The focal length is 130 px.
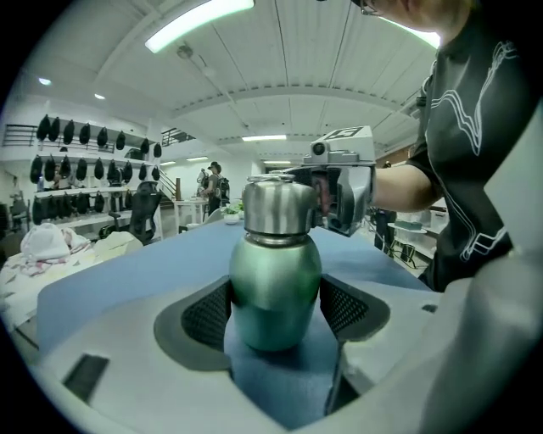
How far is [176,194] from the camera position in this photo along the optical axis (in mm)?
4472

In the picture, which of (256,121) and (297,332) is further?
(256,121)

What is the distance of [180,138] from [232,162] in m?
2.595

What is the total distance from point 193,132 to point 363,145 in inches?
168.13

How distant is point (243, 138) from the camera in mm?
3147

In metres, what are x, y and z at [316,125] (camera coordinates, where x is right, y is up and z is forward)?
(1.160, 2.421, 2.909)

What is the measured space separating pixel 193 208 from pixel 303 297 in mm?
2545

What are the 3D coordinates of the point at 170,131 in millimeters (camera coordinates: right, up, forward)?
(-4470, 3654, 4088)

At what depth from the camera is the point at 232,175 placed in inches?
187.26

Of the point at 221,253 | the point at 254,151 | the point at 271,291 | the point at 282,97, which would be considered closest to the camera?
the point at 271,291

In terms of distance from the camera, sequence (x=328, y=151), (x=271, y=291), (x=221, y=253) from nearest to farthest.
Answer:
(x=271, y=291) → (x=328, y=151) → (x=221, y=253)

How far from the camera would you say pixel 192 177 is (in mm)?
4655

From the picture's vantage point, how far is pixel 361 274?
19.3 centimetres

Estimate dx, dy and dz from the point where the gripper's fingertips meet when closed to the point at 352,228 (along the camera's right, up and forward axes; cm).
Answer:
(10.8, 3.4, 6.0)

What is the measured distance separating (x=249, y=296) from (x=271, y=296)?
14 mm

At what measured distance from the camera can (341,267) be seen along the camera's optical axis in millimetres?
223

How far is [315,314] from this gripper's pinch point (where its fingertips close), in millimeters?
76

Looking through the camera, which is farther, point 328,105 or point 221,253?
point 328,105

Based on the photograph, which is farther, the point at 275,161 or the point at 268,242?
the point at 275,161

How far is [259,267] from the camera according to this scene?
0.063 m

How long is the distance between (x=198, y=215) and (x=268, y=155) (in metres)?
3.462

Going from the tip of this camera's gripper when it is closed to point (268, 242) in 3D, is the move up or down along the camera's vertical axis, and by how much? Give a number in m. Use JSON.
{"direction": "up", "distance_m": 0.039}

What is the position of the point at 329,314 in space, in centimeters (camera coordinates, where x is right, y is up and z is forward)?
(3.8, -6.7, 7.0)

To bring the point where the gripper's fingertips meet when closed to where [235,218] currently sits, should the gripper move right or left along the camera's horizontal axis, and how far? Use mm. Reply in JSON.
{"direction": "left", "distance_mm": 164}

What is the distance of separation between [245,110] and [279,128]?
3.881 ft

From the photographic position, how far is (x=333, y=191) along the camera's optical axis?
6.46 inches

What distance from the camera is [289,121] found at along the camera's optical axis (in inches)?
113.27
